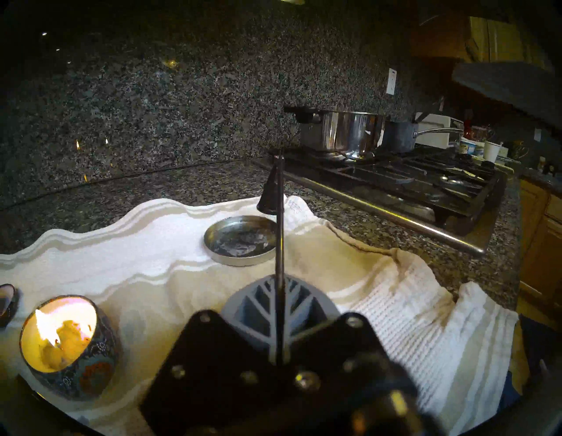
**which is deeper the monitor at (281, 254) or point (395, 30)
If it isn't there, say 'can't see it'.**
can't see it

**How far is the metal dish at (240, 259) from me, looking through this camera in cm? If it isn't there, say 'can't see it'.**
Approx. 19.0 cm

